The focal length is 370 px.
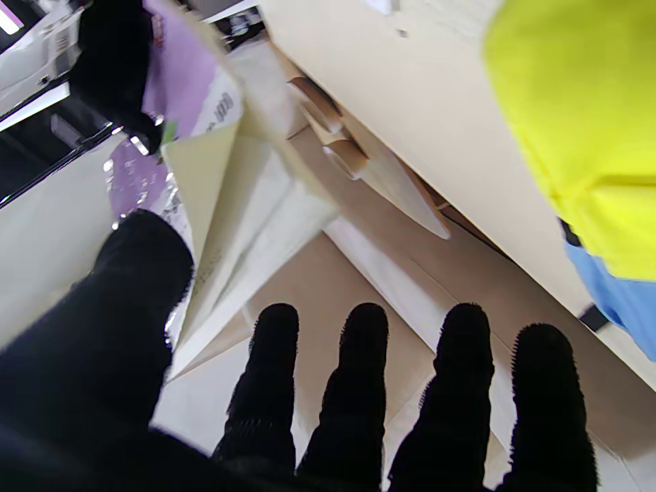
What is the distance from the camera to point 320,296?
645 millimetres

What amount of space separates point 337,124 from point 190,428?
64.5cm

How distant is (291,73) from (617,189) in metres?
0.886

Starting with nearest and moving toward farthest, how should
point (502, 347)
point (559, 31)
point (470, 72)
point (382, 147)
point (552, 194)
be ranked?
point (559, 31) → point (552, 194) → point (470, 72) → point (502, 347) → point (382, 147)

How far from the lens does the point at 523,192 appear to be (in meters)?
0.394

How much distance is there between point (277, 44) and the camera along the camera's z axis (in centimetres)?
97.7

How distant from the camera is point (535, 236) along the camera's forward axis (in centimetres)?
42.1

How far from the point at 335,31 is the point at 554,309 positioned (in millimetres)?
525

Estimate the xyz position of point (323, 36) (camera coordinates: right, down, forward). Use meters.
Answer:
(-0.006, -0.361, 0.651)

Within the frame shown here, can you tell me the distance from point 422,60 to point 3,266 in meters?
0.850

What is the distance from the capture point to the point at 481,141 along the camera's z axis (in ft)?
1.355

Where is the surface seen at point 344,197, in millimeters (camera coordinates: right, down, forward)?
(32, -93, 714)

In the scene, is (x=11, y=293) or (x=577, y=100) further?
(x=11, y=293)

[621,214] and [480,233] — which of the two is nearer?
[621,214]

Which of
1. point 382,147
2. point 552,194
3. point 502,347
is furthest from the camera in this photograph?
point 382,147

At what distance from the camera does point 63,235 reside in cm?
77.5

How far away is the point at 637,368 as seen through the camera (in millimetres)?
393

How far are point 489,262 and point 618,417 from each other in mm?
245

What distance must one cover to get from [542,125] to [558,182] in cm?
4.9

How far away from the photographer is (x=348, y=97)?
734 mm

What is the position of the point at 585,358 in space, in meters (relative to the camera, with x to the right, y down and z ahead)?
(0.322, 0.140, 0.444)

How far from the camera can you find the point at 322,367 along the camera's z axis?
579 mm

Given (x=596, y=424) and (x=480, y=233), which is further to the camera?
(x=480, y=233)
